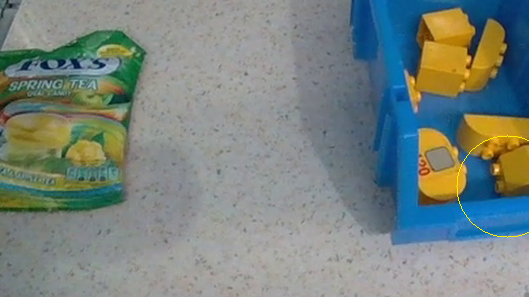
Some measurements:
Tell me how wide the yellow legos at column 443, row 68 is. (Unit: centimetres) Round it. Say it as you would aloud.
Four centimetres.
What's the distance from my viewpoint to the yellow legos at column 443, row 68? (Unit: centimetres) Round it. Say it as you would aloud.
Forty-three centimetres.
